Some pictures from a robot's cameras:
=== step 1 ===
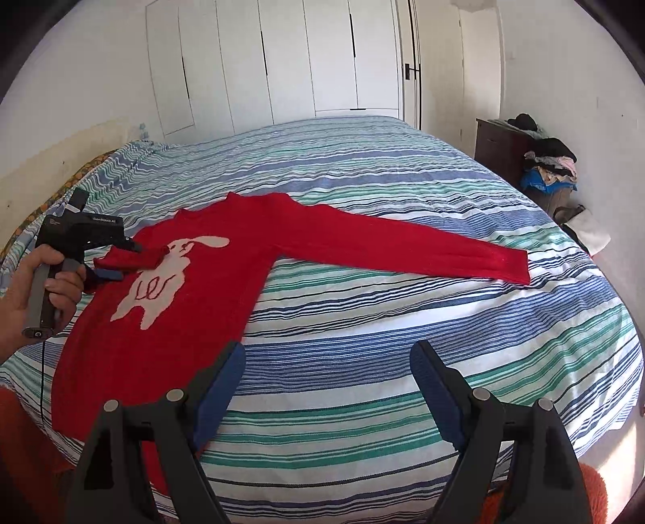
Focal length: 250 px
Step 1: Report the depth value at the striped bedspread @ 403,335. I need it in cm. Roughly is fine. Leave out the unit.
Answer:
21
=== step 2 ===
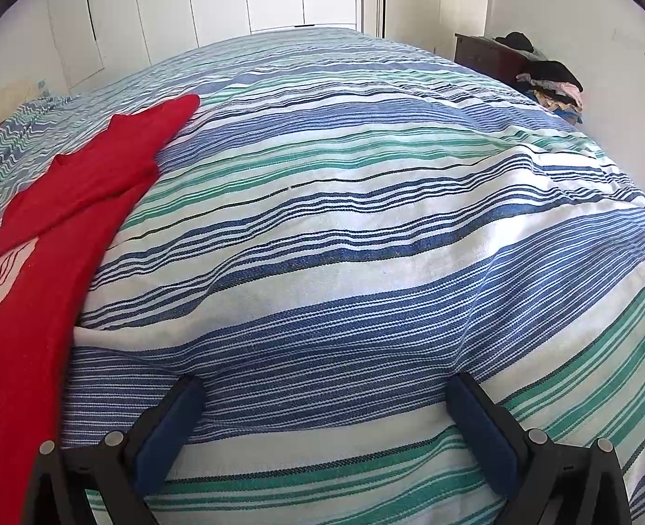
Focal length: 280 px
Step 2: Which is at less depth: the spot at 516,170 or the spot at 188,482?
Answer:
spot at 188,482
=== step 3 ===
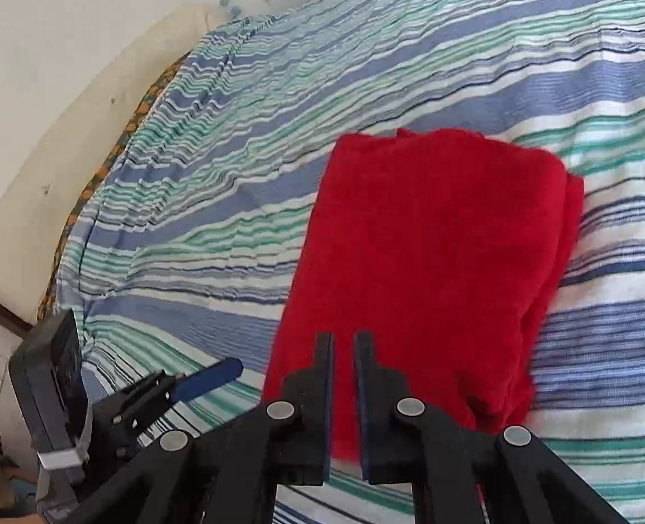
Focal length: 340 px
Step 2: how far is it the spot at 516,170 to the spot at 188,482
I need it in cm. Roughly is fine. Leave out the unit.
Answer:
24
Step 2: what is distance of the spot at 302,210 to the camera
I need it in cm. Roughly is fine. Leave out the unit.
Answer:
13
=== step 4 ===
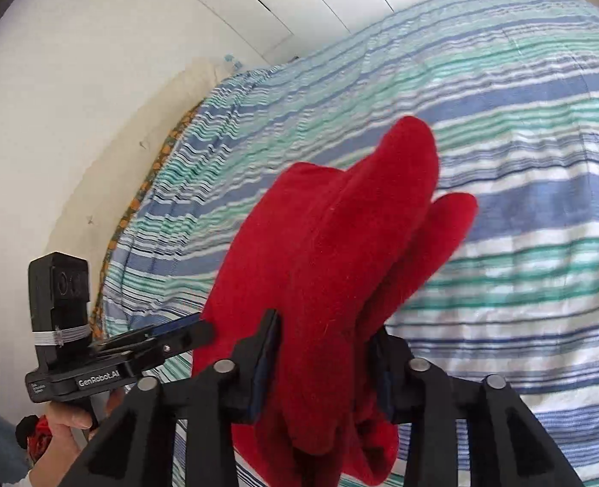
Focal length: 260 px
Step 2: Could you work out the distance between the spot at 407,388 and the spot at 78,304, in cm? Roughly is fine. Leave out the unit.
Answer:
16
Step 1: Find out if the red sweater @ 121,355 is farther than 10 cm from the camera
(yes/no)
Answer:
yes
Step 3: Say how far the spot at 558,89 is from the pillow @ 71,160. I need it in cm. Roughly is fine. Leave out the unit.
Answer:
132
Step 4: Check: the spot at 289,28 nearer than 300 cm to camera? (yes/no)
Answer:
yes
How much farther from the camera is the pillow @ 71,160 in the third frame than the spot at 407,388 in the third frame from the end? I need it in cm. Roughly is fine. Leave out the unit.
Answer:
84
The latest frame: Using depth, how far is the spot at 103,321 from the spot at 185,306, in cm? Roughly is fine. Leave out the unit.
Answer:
55
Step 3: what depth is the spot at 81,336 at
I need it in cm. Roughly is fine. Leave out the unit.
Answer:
72
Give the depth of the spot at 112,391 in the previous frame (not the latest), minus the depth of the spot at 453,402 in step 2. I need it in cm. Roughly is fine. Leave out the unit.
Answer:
39
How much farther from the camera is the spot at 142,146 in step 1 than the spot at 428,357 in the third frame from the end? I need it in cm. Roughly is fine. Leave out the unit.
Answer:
95
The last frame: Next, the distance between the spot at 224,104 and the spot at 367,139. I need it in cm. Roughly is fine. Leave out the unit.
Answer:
93
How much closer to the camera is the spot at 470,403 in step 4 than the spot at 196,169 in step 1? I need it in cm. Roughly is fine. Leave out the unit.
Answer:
76
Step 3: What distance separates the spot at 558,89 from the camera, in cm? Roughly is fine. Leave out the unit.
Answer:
19
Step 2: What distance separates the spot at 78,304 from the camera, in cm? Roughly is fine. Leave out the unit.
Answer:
11
